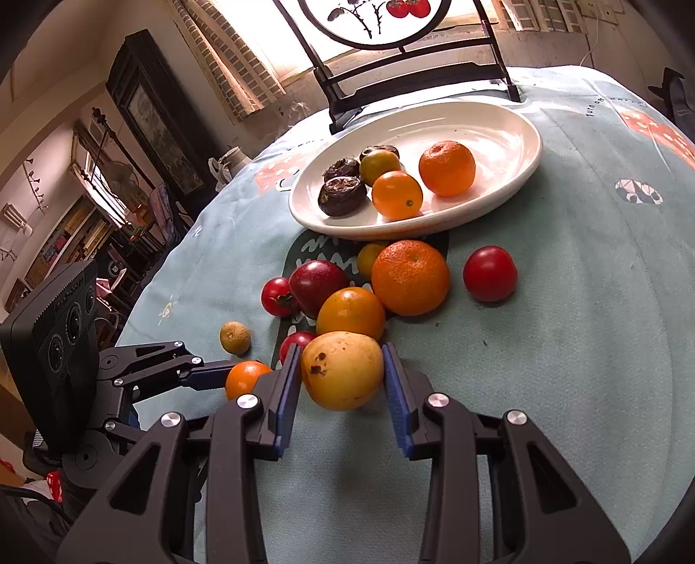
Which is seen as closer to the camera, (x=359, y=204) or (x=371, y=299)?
(x=371, y=299)

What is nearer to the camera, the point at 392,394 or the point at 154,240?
the point at 392,394

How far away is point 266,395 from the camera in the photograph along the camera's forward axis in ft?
0.280

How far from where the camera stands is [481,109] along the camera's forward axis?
23.0 cm

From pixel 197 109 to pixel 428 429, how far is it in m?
1.847

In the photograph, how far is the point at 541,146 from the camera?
14.1 centimetres

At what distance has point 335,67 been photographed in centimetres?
87.9

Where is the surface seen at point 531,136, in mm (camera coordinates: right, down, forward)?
(163, -129, 165)

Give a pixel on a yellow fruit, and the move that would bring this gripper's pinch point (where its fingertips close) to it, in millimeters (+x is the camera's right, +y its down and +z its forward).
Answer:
[343, 368], offset (-1, -3, -30)

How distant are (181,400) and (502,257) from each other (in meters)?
0.270

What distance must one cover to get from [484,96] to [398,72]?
2.442 feet

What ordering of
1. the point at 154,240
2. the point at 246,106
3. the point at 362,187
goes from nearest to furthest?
the point at 362,187
the point at 246,106
the point at 154,240

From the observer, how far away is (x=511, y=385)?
101 millimetres

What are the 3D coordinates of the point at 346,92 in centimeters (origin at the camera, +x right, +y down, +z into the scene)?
(0.9, -84.6, 96.8)

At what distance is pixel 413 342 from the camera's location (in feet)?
0.468

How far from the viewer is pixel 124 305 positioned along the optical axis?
2516 millimetres

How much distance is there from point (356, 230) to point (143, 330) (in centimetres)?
36.0

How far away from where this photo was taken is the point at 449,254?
16.6 cm
